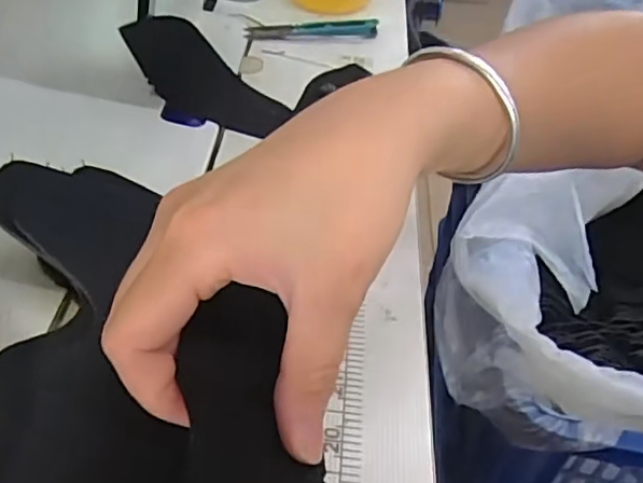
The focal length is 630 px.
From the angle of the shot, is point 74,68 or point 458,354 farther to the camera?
point 458,354

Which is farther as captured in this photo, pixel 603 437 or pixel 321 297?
pixel 603 437

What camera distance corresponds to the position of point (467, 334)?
0.540 meters

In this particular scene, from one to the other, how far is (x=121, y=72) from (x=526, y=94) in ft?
0.792

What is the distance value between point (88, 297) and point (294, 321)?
88 mm

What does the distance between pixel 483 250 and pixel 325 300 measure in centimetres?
39.6

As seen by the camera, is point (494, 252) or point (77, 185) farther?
point (494, 252)

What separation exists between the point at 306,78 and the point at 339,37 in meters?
0.061

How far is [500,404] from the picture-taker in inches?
18.95

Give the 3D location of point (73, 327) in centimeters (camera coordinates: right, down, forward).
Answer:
(-9.0, 3.1, 22.6)

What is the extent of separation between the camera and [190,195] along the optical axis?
18.8 centimetres

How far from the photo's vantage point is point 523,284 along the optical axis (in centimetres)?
54.6

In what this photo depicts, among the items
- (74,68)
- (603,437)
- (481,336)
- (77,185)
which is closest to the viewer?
(77,185)

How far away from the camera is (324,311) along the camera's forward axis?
0.637 ft

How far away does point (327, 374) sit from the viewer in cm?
19.8

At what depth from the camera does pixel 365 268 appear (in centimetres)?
19.5

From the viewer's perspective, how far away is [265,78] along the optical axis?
1.454 ft

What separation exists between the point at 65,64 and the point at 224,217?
0.821 feet

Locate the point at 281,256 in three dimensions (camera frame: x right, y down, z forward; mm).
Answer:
(-12, 4, 184)

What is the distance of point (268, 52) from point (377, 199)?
12.44 inches

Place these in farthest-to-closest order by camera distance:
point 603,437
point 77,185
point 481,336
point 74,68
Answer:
point 481,336 → point 603,437 → point 74,68 → point 77,185

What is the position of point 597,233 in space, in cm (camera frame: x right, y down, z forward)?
(30.7, -1.0, 73.0)

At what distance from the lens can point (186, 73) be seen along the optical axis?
0.393 meters
